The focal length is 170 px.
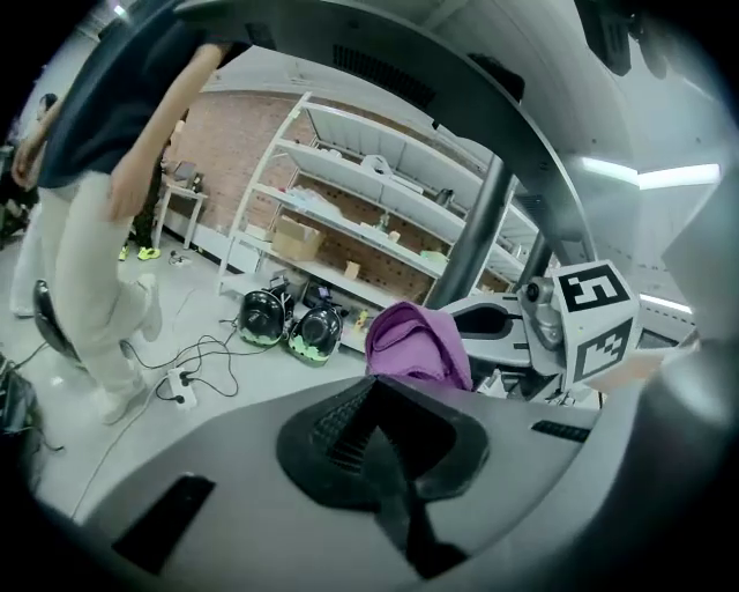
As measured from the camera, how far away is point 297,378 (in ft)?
3.199

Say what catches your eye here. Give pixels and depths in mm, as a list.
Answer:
- cloth [416, 346]: 135 mm
- dark stand pole [486, 231]: 223 mm

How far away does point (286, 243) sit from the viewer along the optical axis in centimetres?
110.4

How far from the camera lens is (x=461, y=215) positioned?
176.8 cm

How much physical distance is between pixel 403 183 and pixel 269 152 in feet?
3.559

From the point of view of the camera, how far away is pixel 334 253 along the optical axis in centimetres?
185.6

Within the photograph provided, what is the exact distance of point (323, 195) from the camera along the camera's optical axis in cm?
172.3

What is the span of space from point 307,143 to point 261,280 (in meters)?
1.582

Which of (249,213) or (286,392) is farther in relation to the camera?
(249,213)

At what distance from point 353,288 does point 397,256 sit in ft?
2.393

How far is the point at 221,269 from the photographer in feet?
4.013

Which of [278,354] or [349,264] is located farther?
[349,264]

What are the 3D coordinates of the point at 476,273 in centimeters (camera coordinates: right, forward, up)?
(15.4, 23.6, 2.9)

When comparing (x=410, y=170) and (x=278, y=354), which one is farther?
(x=410, y=170)

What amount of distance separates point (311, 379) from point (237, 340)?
0.562 metres

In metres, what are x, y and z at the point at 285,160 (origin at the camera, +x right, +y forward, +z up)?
(-0.980, 1.595, 1.511)

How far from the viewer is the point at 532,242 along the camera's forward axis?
1.496 m

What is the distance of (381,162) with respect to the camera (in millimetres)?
1219
